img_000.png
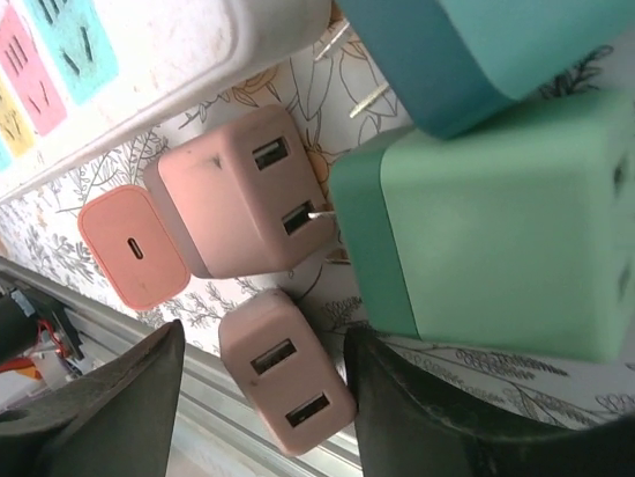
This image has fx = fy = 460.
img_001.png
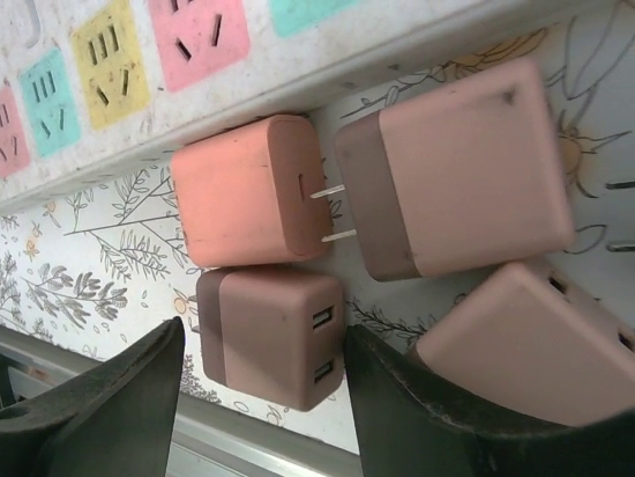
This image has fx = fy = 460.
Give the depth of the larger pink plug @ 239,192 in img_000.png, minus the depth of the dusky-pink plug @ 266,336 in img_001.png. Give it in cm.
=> -2.7 cm
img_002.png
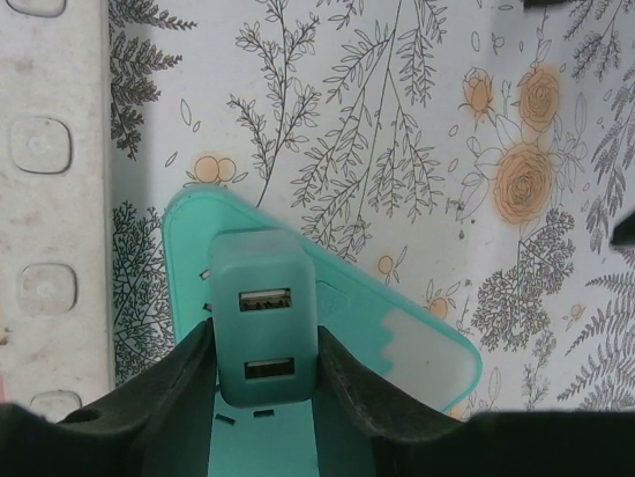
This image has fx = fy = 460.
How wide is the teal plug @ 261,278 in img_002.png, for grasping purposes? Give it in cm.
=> 2.6 cm
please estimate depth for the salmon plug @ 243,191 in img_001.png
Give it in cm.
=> 13.1 cm
